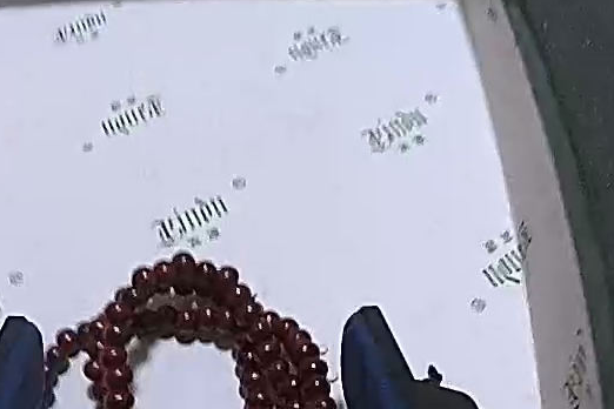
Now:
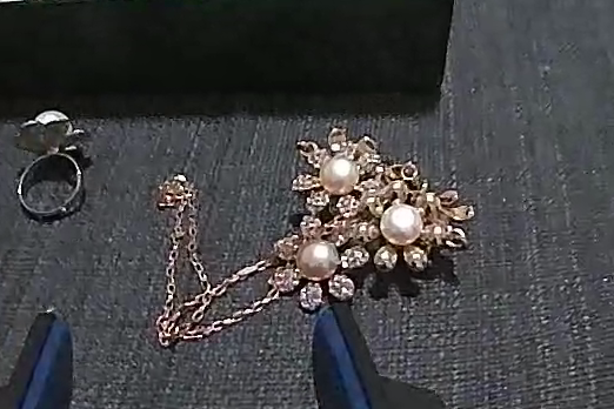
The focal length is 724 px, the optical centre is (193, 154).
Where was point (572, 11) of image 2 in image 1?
out of view
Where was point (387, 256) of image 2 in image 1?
out of view
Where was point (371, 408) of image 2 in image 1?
on the gripper
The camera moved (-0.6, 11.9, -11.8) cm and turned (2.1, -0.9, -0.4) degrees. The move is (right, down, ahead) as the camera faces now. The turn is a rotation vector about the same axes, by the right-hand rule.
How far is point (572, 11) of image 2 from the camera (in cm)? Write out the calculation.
In image 1: out of view, so can't triangulate
Estimated depth ≈ 22.4 cm
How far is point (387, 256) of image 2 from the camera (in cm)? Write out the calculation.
In image 1: out of view, so can't triangulate
Estimated depth ≈ 15.4 cm
